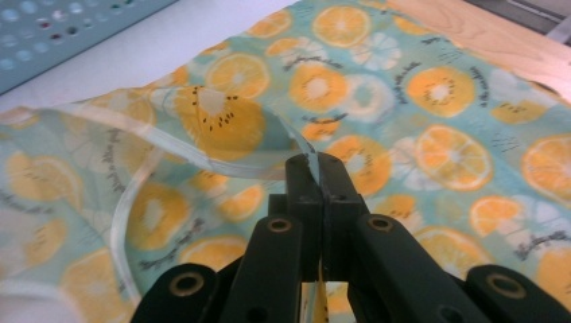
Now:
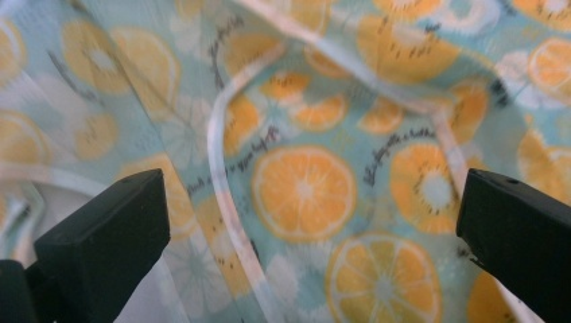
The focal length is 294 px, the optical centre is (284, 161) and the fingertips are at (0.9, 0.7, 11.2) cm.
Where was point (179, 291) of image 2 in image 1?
out of view
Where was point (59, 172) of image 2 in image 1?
[11, 282]
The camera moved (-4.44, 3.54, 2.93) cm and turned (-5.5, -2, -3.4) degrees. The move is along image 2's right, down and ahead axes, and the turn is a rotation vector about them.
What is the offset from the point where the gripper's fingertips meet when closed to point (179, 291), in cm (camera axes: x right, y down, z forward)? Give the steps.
Same point in image 1: out of view, so can't triangulate
Depth: about 13.3 cm
Right of the camera = (x - centre x) * depth / focal length = (179 - 284) * 13.3 / 294 = -4.8 cm
Down from the camera = (y - centre y) * depth / focal length = (291 - 161) * 13.3 / 294 = 5.9 cm
From the fingertips = (right, down, depth) - fingertips = (-4.8, 5.9, 13.3) - (0.9, 0.7, 11.2) = (-5.7, 5.2, 2.1) cm
Between the fingers? no
